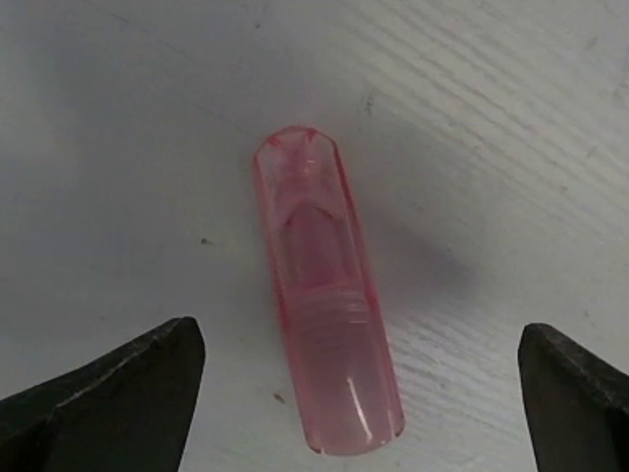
How wide should I open the fingers to get around the pink marker?
Options: 2 in | 1 in | 3 in
1 in

Estimate how far from the lens the pink marker is.
Options: 3 in | 2 in | 1 in | 7 in
7 in

